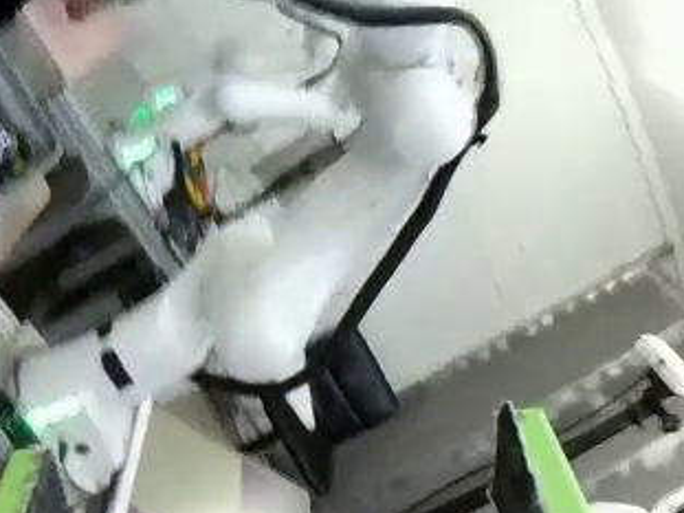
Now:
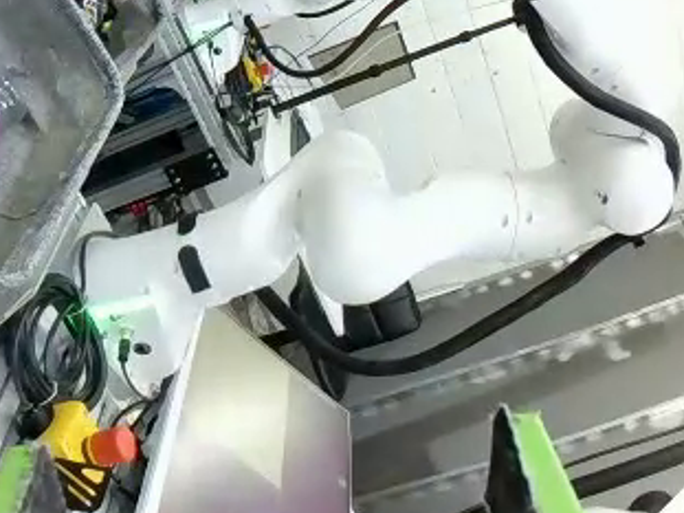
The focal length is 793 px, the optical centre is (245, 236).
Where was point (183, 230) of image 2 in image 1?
[102, 334]
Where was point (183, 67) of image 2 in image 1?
[121, 195]
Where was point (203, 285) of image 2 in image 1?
[125, 381]
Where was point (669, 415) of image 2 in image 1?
[662, 453]
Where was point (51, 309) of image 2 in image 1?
out of view
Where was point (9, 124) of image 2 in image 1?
out of view
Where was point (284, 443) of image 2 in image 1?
out of view
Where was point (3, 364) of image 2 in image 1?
out of view
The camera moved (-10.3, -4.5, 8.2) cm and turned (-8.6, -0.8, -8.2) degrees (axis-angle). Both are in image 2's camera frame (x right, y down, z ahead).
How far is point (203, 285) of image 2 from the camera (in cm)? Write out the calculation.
Match in image 1: (125, 381)
Lens distortion: small
Without the rotation = (125, 381) rotated by (8.6, 0.8, 8.2) degrees = (127, 243)
Disparity in x = 127 - 203 = -76 px
Pixels from centre = 127 - 245 = -118 px
Depth = (focal length · move right - pixels from centre · move ahead) / disparity = (793 · (-10.3) - (-118) · 8.2) / (-76) = (-8167.9 - (-967.6)) / (-76) = -7200.3 / (-76) = 94.7 cm
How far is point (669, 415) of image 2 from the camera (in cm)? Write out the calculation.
Match in image 1: (662, 453)
Lens distortion: too large to triangulate
Depth ≈ 301.7 cm
